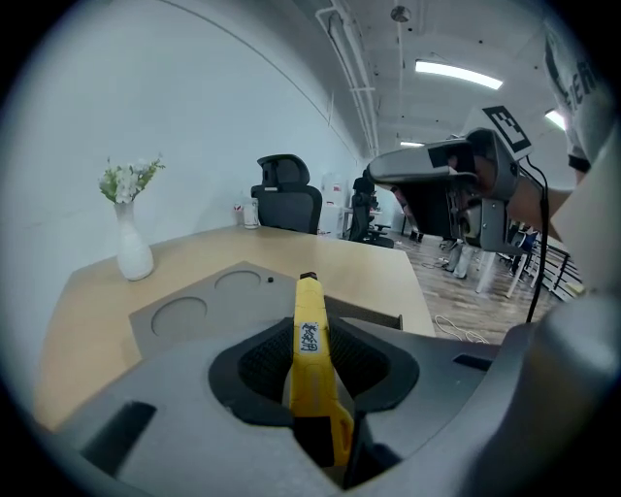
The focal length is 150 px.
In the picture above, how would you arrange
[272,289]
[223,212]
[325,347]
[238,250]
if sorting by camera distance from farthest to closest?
1. [223,212]
2. [238,250]
3. [272,289]
4. [325,347]

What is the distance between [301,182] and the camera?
2.246 feet

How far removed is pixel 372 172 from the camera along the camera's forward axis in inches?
5.17

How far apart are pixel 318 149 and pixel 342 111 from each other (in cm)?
135.3

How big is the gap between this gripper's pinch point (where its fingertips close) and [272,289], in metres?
0.134

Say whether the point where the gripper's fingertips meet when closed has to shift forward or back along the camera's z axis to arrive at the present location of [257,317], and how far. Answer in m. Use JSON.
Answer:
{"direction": "forward", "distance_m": 0.056}

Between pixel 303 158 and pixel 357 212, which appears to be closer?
pixel 303 158

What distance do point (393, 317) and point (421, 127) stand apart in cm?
552.7

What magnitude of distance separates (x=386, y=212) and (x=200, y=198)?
523.1 cm

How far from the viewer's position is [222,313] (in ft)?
0.536

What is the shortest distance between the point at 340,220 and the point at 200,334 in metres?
2.159

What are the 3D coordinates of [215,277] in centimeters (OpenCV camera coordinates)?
(-17.2, 5.7, 23.6)

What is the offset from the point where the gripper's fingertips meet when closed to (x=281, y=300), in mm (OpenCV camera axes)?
(-50, 26, 92)

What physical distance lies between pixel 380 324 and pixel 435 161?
0.218 meters

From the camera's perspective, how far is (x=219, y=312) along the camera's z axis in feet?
0.540

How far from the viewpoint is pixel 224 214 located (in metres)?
0.813

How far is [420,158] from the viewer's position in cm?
9.9

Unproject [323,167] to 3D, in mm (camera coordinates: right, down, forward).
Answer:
(184, -1116, 1942)

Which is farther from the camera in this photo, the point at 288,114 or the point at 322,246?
the point at 288,114

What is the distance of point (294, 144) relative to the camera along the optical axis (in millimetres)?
1264

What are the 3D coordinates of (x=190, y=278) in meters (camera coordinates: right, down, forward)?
(-0.295, 0.080, 0.297)

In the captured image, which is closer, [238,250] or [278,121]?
[238,250]

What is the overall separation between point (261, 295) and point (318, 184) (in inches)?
76.16

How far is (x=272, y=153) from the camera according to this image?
1.049 metres

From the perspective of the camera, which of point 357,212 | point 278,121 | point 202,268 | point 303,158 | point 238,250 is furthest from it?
point 357,212

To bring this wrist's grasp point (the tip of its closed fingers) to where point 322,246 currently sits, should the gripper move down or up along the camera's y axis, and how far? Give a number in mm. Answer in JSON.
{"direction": "up", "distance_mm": 51}

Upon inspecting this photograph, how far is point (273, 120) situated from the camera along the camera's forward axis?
94.8 centimetres
